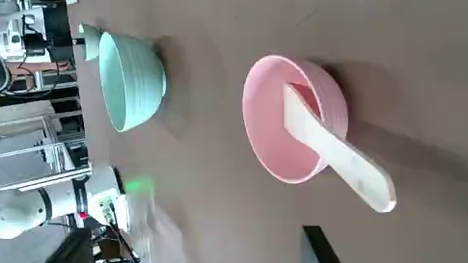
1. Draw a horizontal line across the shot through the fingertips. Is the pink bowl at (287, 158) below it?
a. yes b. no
b
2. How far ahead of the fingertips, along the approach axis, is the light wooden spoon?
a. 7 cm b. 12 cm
a
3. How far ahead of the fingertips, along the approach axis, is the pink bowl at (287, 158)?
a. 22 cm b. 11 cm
a
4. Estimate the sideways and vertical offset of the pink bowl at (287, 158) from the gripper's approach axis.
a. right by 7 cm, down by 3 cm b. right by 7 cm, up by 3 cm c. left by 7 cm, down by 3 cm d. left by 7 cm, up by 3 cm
a
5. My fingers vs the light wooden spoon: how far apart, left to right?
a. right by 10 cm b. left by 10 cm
a
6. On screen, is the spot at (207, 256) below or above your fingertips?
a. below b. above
a
